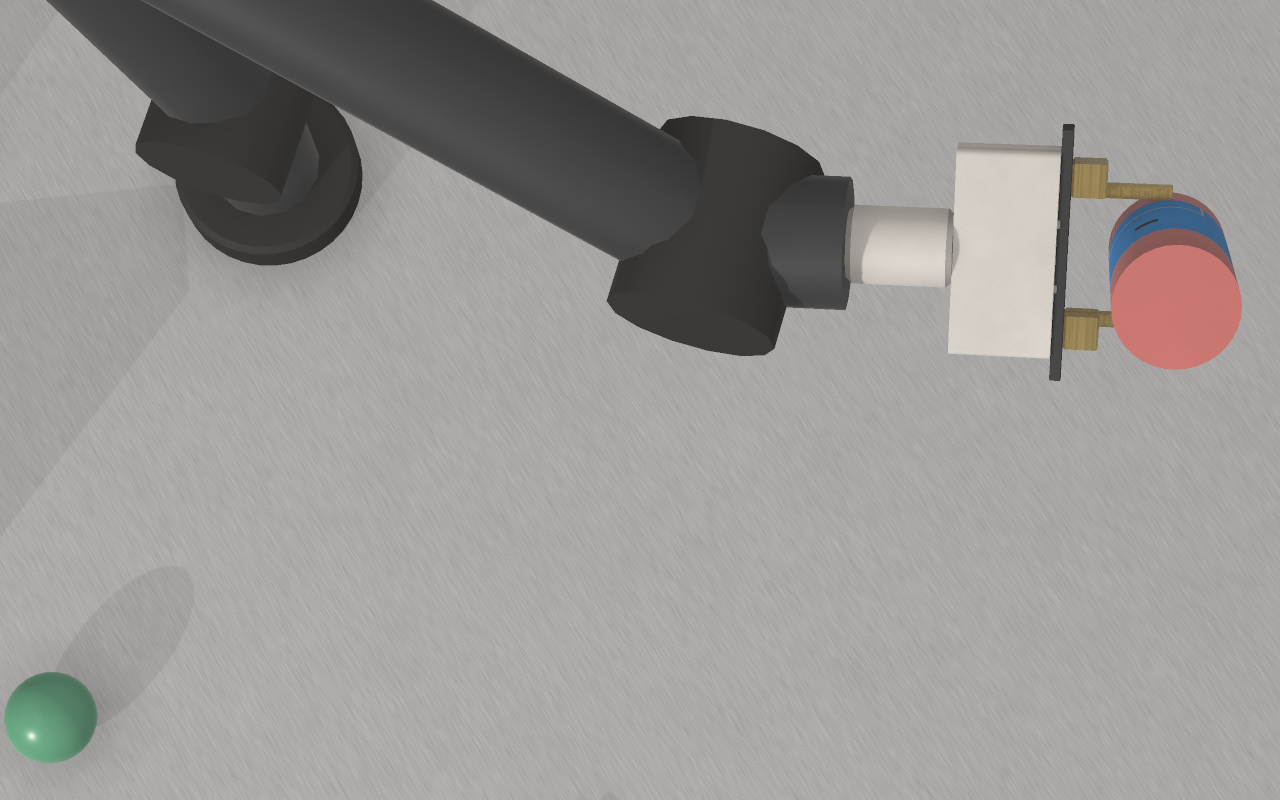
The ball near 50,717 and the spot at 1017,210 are 67 cm apart.
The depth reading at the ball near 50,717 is 147 cm.
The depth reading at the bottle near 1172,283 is 112 cm.
